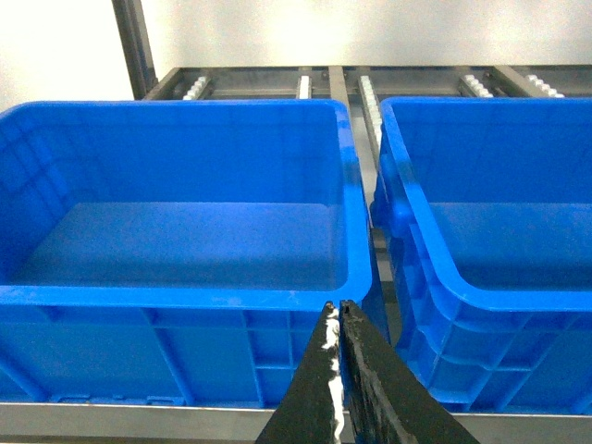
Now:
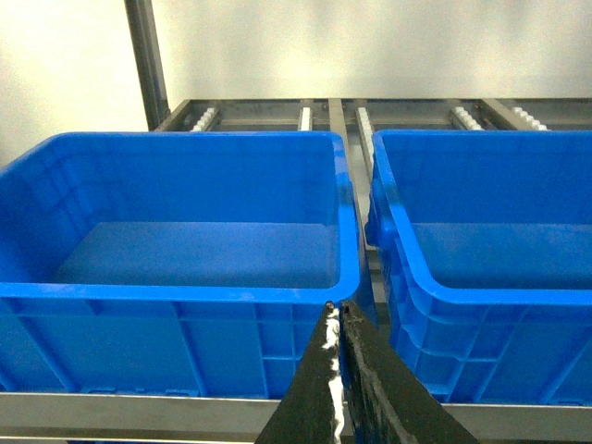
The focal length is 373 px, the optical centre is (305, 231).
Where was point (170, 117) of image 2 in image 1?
[158, 87]
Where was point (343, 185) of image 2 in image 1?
[349, 161]
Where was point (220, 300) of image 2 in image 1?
[201, 305]
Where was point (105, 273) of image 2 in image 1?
[84, 260]
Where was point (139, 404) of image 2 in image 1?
[117, 413]
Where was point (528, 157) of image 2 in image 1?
[555, 129]
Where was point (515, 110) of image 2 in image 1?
[530, 78]
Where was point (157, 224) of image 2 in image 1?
[142, 204]
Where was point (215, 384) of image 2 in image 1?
[202, 390]
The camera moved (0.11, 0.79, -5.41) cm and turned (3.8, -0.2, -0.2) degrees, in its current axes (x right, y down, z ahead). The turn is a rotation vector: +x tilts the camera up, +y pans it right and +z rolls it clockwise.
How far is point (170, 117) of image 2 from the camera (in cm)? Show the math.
In image 1: (158, 87)
Lens distortion: small
Without the rotation = (158, 87) rotated by (-3.8, 0.2, 0.2) degrees = (163, 114)
Parallax in x = 163 − 170 = -7 px, too small to triangulate
Estimated depth ≈ 100.2 cm
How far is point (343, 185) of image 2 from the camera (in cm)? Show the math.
In image 1: (349, 161)
Lens distortion: small
Without the rotation = (349, 161) rotated by (-3.8, 0.2, 0.2) degrees = (350, 186)
Parallax in x = 350 − 343 = 7 px, too small to triangulate
Estimated depth ≈ 41.1 cm
